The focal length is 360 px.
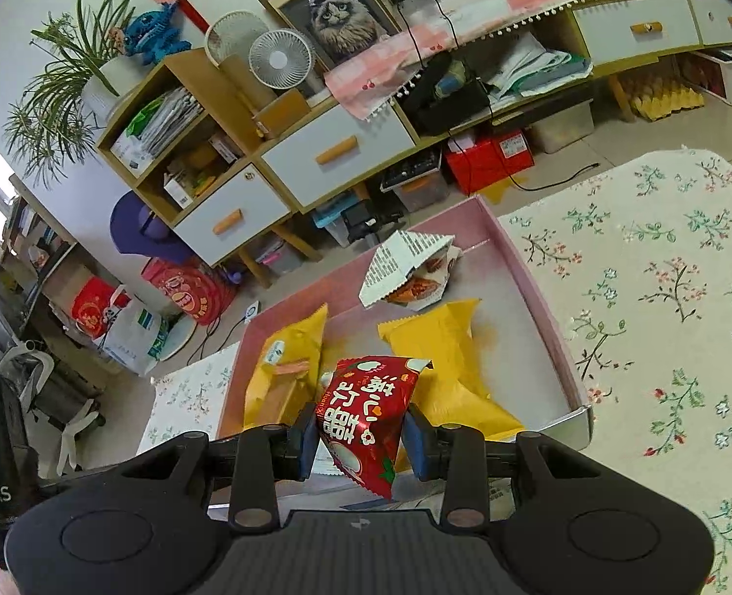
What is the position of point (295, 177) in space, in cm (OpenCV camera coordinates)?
(-18.8, -32.5, 93.1)

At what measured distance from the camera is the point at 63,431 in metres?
1.399

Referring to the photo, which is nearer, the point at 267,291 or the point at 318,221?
the point at 318,221

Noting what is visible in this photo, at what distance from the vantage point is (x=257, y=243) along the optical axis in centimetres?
114.5

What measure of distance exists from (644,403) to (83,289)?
1.796 m

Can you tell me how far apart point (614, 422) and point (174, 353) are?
1.569m

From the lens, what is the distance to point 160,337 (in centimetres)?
149.3

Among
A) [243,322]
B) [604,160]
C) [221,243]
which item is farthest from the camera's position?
[243,322]

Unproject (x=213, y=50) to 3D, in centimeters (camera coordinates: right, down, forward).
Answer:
(-45.6, -76.5, 84.7)

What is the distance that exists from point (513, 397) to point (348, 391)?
0.115 m

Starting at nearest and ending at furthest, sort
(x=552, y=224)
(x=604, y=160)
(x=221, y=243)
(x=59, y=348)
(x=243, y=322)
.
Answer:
(x=552, y=224) → (x=604, y=160) → (x=221, y=243) → (x=243, y=322) → (x=59, y=348)

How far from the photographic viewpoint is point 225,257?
1097 millimetres

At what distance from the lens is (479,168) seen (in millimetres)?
891

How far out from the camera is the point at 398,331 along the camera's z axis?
8.85 inches

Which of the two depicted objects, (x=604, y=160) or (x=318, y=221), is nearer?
(x=604, y=160)

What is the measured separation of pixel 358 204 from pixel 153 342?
117.6 cm

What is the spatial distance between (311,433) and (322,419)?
0.014 m

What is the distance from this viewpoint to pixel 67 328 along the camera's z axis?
4.287ft

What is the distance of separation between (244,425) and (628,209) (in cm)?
35.9

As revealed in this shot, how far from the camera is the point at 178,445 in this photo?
0.076m

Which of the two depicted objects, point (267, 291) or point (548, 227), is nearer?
point (548, 227)

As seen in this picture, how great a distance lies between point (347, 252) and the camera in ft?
3.589

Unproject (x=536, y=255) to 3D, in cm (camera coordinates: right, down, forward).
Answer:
(13.1, -3.4, 25.7)
